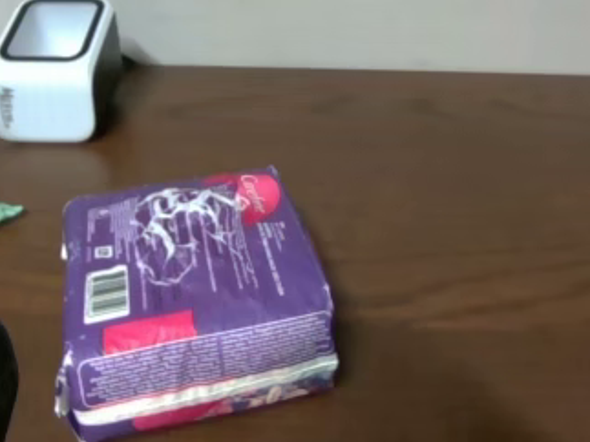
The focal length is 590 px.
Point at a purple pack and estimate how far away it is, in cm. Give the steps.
Pixel: (198, 307)
Endpoints: (64, 323), (325, 282)
Span in the image = sqrt((325 - 64)**2 + (323 - 282)**2) = 264 px
Actual span ~ 10.7 cm
Depth = focal length * actual span / span in the image = 590 * 10.7 / 264 = 23.9 cm
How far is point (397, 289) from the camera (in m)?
0.337
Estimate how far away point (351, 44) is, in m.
0.586
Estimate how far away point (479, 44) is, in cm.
58.2
